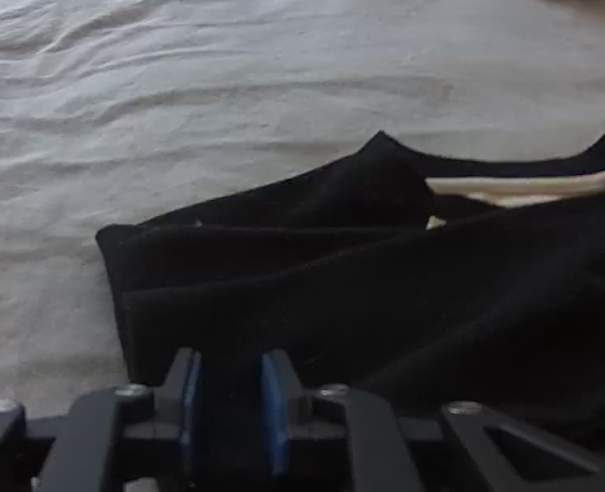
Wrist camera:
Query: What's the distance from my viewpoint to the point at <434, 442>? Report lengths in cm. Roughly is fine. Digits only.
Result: 10
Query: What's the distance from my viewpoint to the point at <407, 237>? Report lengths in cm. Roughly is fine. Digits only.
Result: 21
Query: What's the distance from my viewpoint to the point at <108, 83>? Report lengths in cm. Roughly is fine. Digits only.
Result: 33
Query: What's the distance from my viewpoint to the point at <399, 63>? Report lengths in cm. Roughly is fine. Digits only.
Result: 38
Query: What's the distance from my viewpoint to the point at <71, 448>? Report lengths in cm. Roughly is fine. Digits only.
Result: 8
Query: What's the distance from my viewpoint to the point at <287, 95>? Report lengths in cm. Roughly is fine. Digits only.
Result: 33
